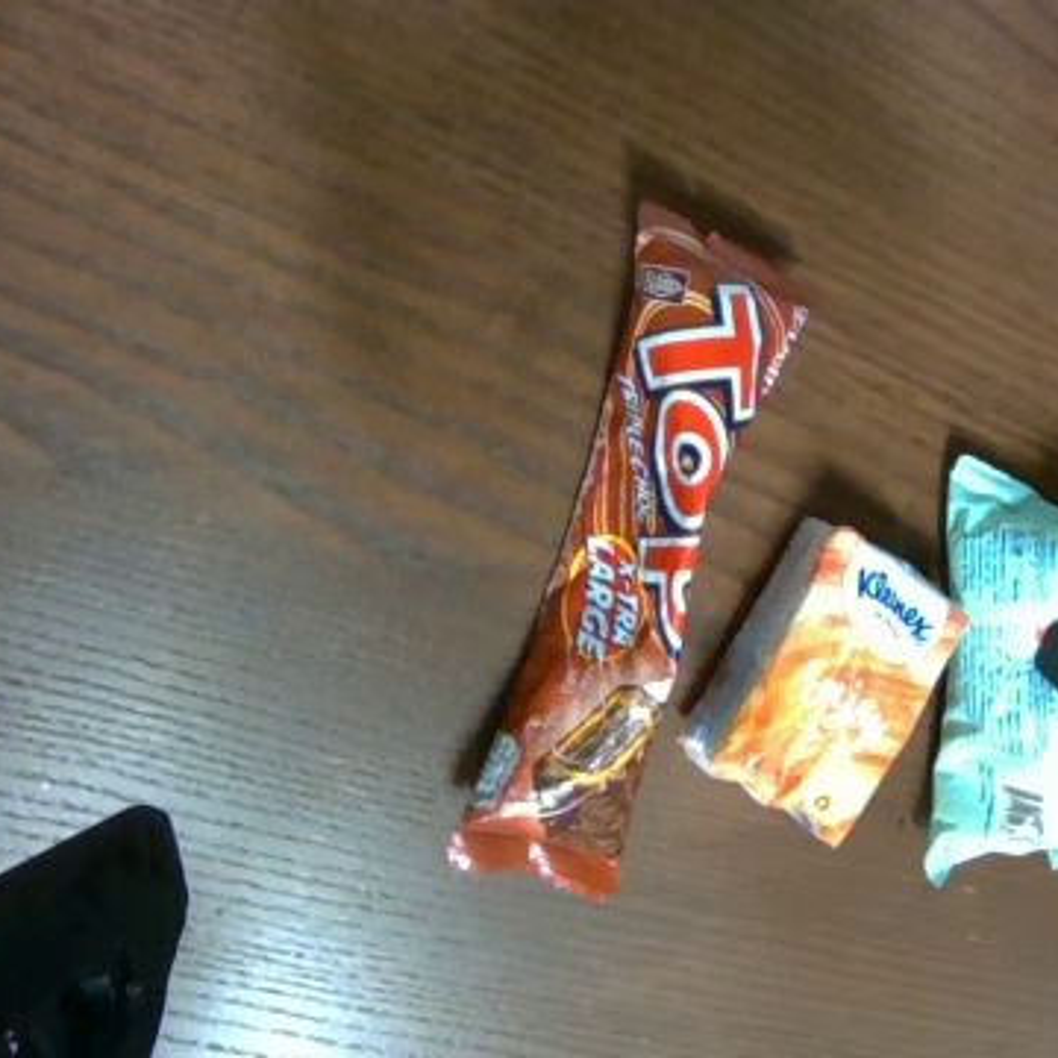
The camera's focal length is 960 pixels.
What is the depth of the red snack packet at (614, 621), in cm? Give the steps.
True span ≈ 16.9 cm
Edge pixels: (539, 874), (728, 243)
Span in the image = sqrt((728 - 539)^2 + (874 - 243)^2) = 659 px
Distance from the camera = focal length * true span / span in the image = 960 * 16.9 / 659 = 24.6 cm
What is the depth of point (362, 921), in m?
0.25
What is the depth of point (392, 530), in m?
0.24
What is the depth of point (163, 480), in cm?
22.5
